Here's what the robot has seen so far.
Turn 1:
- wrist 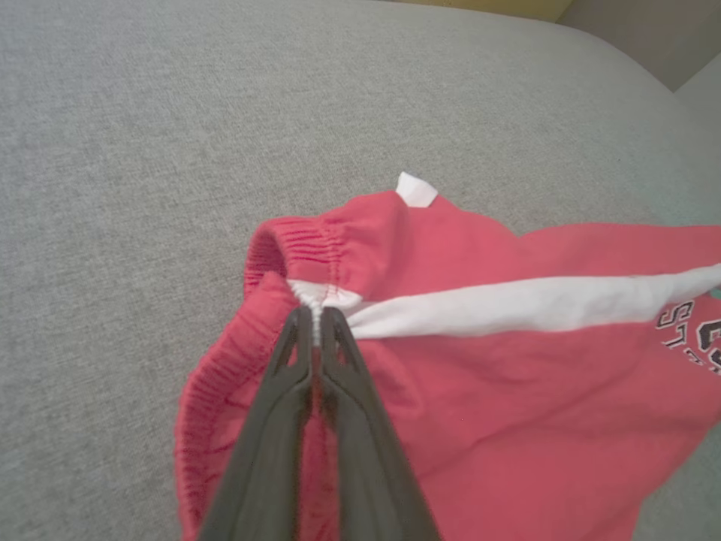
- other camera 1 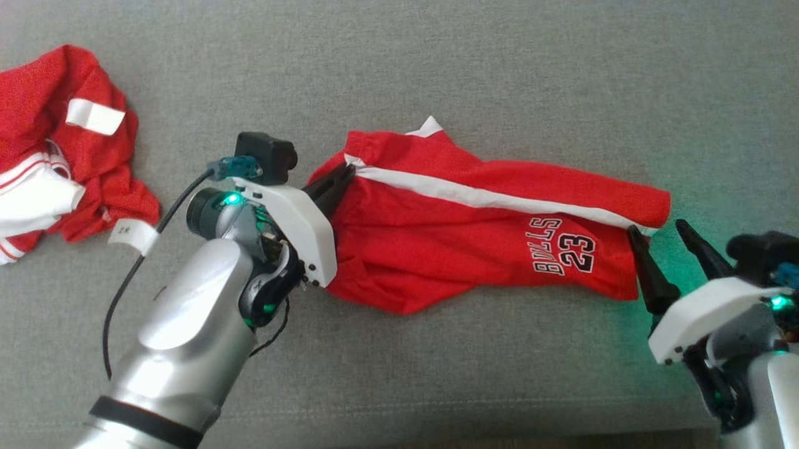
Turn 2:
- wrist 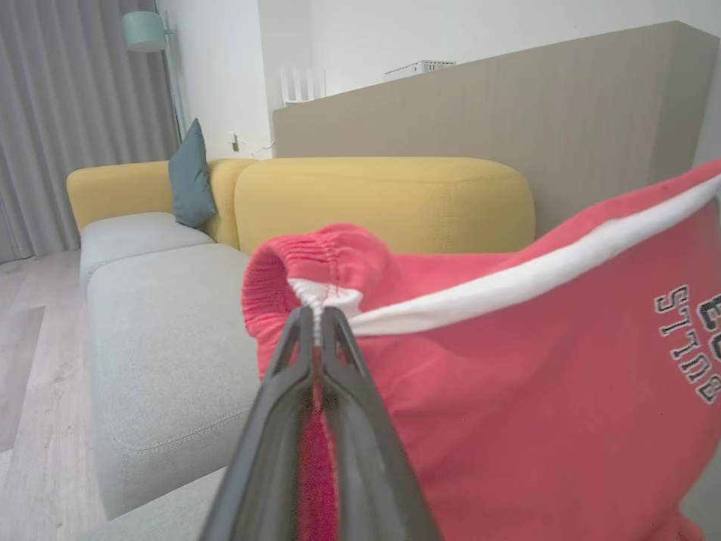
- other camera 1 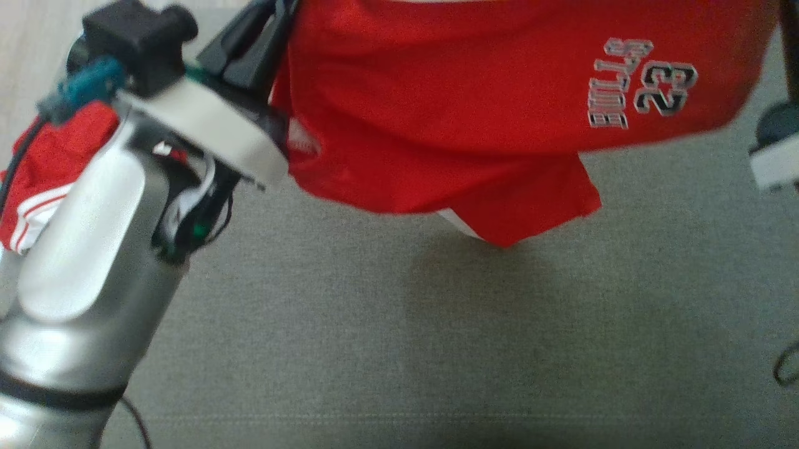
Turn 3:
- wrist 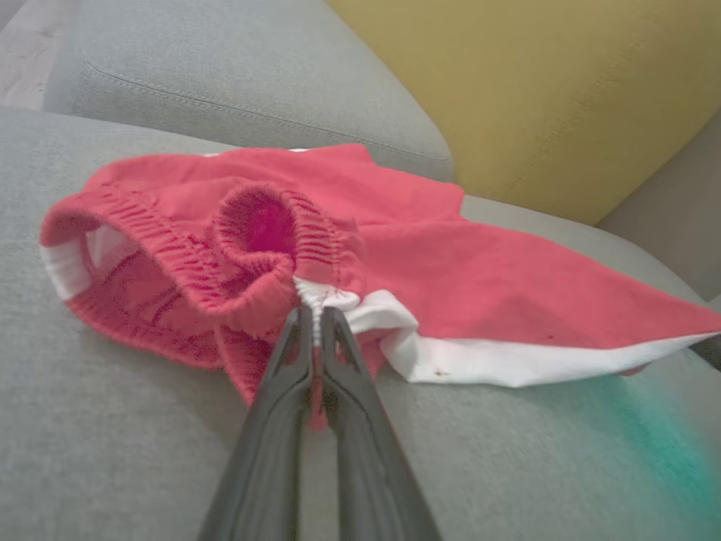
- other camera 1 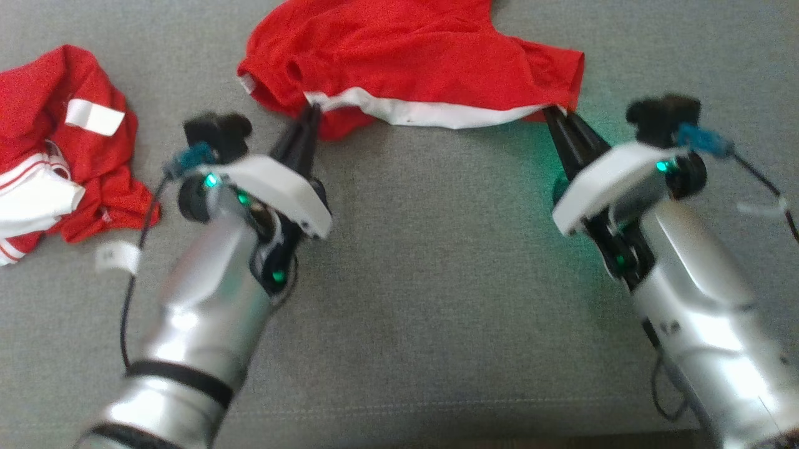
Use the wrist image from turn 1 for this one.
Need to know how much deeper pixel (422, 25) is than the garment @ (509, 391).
0.185m.
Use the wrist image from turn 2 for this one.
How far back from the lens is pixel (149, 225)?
1.919m.
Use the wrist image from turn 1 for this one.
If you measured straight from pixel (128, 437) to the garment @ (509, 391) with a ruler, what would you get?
0.122m.
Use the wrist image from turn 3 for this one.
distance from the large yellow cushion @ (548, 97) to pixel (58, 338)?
0.638m.
